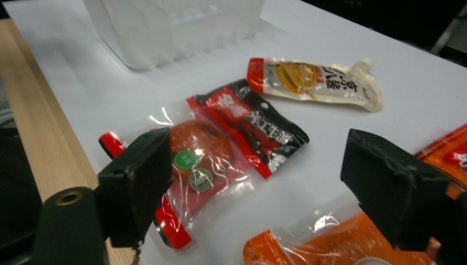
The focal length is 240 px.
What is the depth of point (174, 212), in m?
0.16
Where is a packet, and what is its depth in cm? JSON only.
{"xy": [292, 80], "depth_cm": 28.0}
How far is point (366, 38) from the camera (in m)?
0.42
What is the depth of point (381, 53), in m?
0.38
